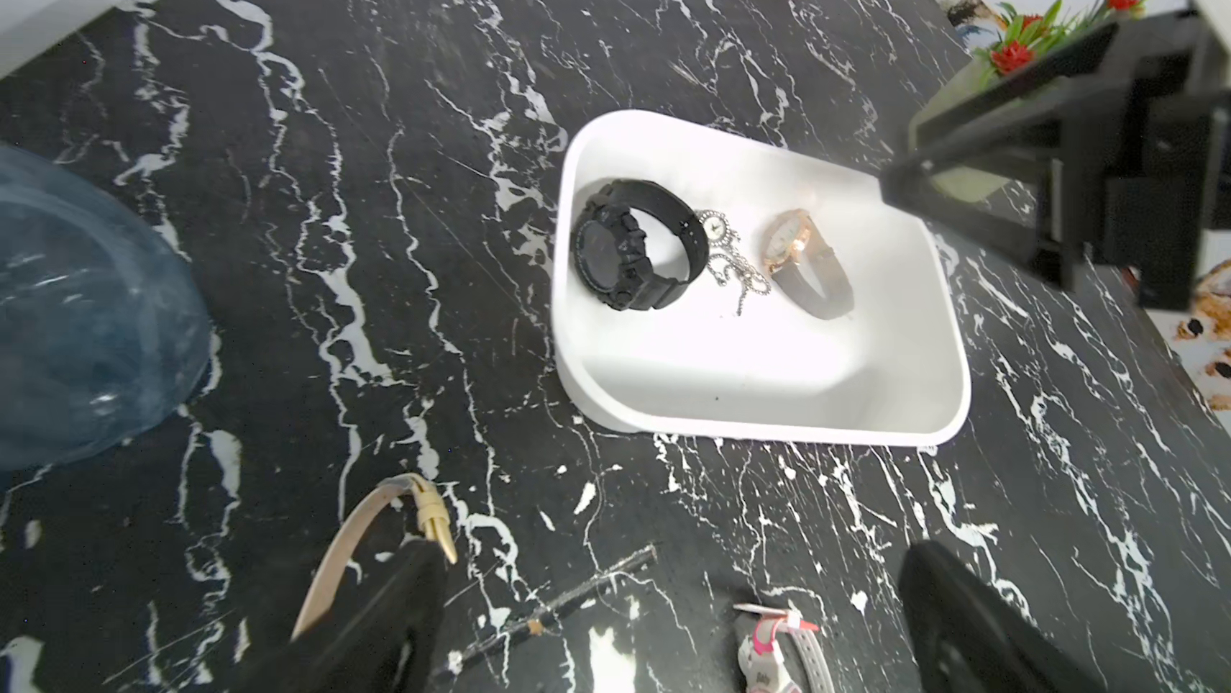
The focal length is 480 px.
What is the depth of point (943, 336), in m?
0.298
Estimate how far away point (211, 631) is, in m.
0.175
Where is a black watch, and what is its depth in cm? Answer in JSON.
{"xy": [615, 271], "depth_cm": 25.0}
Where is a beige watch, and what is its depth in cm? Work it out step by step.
Location: (793, 235)
Endpoints: (773, 220), (837, 316)
Apparent span = √((837 - 773)² + (316 - 220)²) = 115 px
Actual span ≈ 7.5 cm
Distance = focal length · actual span / apparent span = 480 · 7.5 / 115 = 31.3 cm
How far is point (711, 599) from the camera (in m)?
0.242
